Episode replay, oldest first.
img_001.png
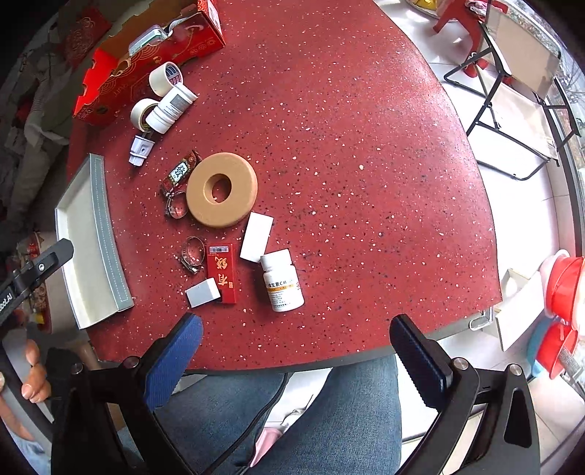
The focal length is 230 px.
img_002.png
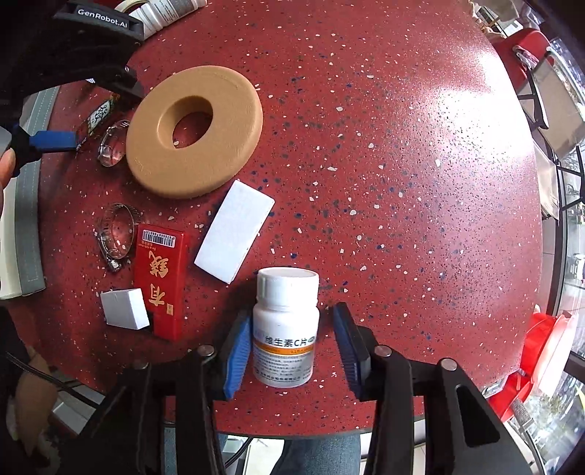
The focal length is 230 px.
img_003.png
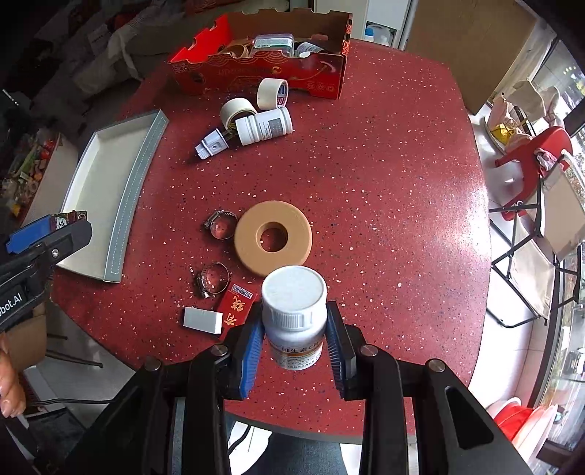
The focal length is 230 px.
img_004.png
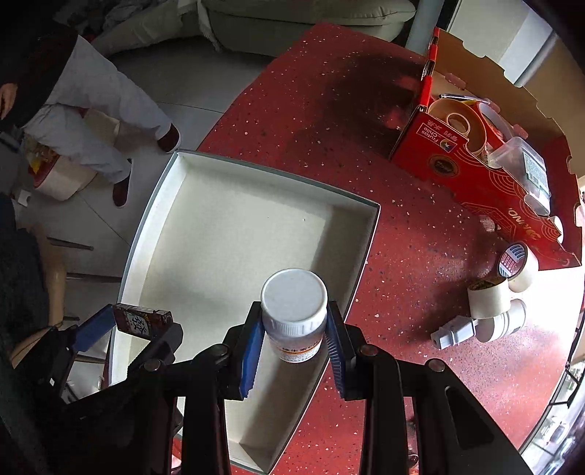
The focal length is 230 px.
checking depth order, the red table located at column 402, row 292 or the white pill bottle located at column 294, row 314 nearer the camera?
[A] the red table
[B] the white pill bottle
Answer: B
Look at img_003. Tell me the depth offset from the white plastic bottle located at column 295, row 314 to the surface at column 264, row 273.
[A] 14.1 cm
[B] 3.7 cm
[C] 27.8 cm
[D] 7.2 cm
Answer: A
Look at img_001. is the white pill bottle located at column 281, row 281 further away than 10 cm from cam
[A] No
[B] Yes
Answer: B
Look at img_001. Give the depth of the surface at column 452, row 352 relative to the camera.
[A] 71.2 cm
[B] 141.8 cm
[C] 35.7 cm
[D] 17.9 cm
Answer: A
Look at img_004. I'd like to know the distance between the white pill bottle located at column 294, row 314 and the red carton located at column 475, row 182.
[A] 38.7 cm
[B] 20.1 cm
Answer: B
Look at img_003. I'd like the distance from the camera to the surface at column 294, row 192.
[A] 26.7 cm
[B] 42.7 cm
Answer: A
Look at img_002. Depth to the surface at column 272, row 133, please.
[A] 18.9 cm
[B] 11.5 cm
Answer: B
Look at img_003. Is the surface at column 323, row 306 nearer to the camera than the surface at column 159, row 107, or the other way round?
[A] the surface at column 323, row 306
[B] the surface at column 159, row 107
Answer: A
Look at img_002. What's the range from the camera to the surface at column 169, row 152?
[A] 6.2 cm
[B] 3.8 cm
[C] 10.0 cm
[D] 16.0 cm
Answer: C
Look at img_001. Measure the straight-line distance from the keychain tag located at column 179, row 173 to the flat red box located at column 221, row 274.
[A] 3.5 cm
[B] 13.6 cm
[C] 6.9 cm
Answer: B
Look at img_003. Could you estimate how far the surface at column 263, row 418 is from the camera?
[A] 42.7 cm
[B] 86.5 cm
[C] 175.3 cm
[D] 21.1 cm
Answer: D
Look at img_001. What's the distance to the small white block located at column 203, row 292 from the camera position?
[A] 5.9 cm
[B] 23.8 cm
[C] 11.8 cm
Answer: B
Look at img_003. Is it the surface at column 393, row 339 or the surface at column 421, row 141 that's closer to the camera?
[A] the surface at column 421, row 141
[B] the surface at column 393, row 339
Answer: B
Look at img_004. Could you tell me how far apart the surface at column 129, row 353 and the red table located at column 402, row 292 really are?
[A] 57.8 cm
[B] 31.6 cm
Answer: B
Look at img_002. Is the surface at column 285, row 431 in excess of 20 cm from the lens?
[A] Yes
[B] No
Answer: B
